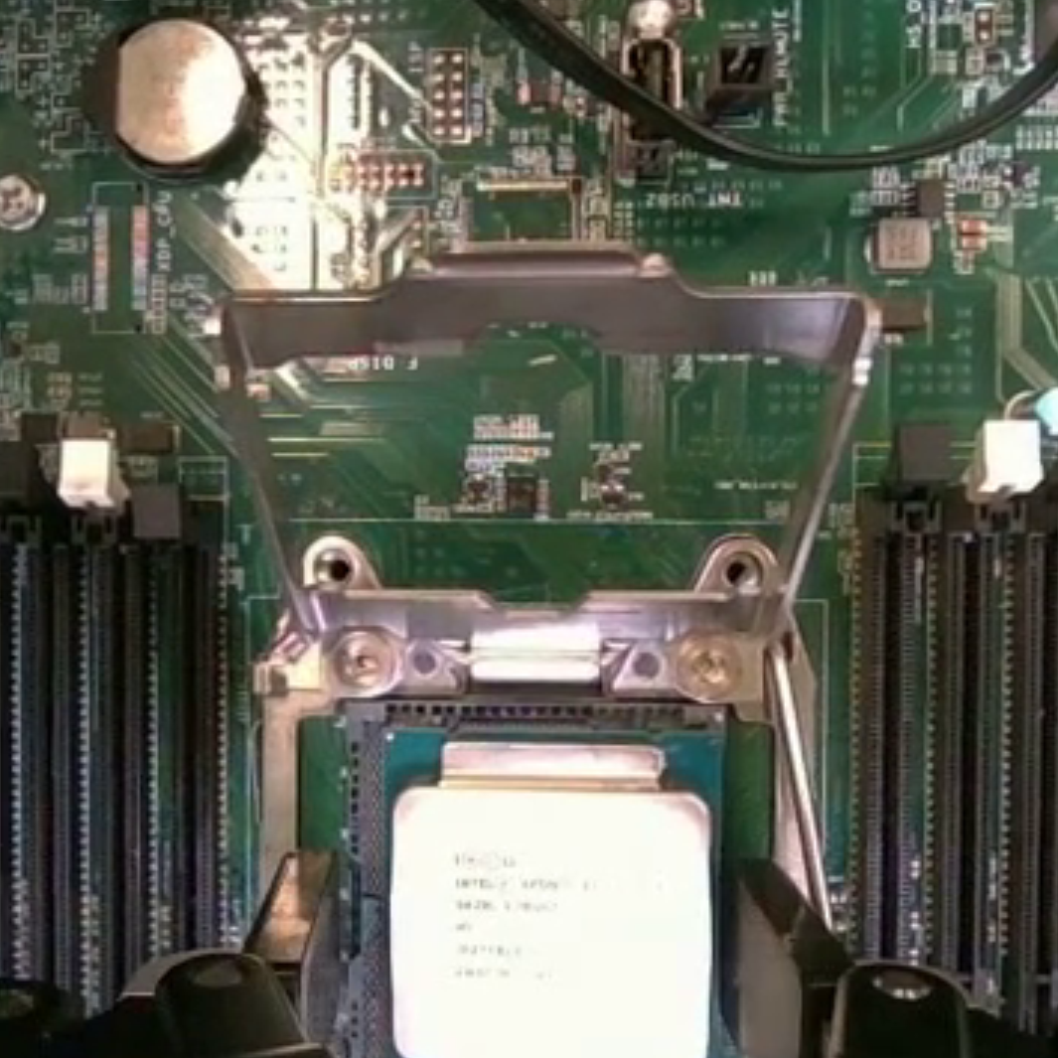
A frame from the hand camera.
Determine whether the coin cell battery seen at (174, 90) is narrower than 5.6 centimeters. yes
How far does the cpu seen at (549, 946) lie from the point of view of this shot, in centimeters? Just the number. 16
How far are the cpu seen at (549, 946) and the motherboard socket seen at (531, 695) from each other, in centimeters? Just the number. 3
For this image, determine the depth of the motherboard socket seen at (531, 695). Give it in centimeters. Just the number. 16
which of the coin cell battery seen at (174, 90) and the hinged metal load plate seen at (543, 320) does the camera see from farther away coin cell battery
